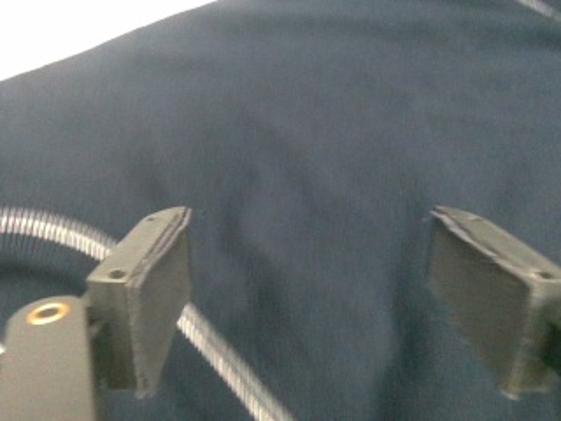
- Point (153, 276) vs point (546, 223), which is nearer the lens?
= point (153, 276)
- From the camera, how far is point (9, 199), in inches? Leave out the unit.
= 7.1
- Of point (351, 35) and point (151, 130), which one is farther from the camera?
= point (351, 35)
- Let me know the depth of point (37, 27). (Unit: inches) Leave out the unit.
= 10.0
- i need the depth for point (69, 230)
(Unit: inches) Leave out the unit.
= 6.9
- What's the 3D distance point (351, 35) to point (9, 199), in inches? Leave out the unit.
= 9.6
